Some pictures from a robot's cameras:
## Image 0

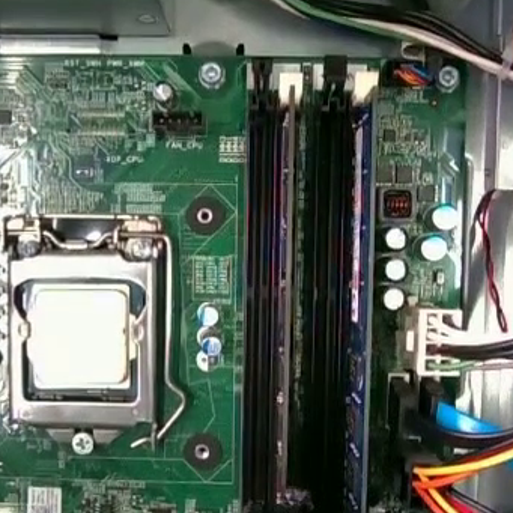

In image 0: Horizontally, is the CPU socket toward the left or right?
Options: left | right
left
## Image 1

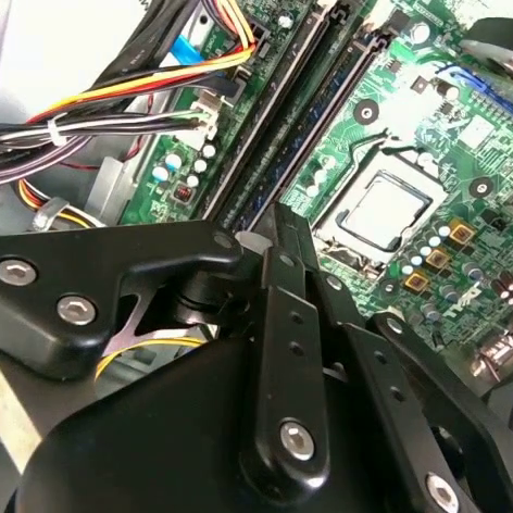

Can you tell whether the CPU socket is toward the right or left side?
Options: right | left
right
